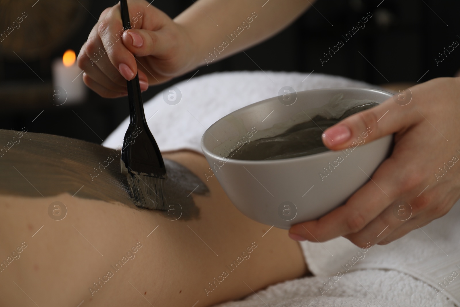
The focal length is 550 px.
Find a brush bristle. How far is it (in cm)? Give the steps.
Position in the image: (147, 191)
Edge pixels: (128, 173), (165, 209)
Apparent size = √((165 − 128)² + (209 − 173)²) = 52 px
True size ≈ 3.7 cm
Distance from the camera = focal length × true size / apparent size = 550 × 3.7 / 52 = 39.1 cm
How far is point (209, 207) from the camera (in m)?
0.446
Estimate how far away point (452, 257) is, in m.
0.448
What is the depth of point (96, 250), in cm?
34.3
